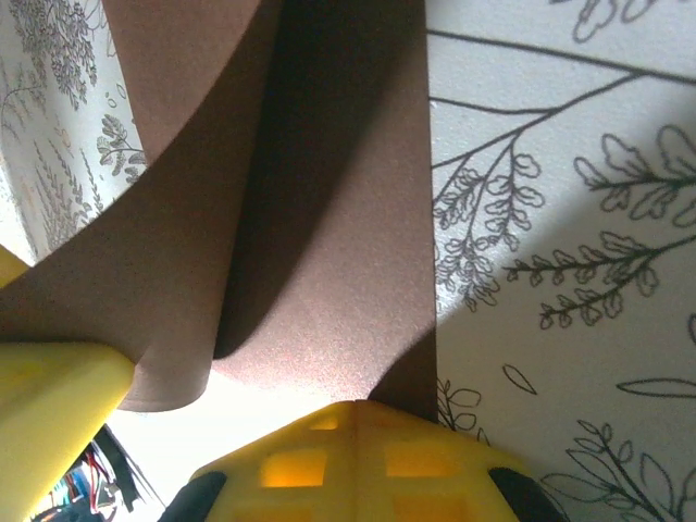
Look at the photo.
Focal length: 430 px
I need to know: is the surface at x=342, y=137 over 0.03 m from the camera? (Y/N) -> Y
Please determine whether the surface at x=281, y=216 is closer to the camera than the surface at x=241, y=336. (Y/N) -> Y
what depth is the surface at x=534, y=422 at -> 0.064 m
which is nearer, the surface at x=656, y=484 or the surface at x=303, y=132 -> the surface at x=656, y=484
In this picture, how far from the camera is the surface at x=215, y=220? -> 0.081 m
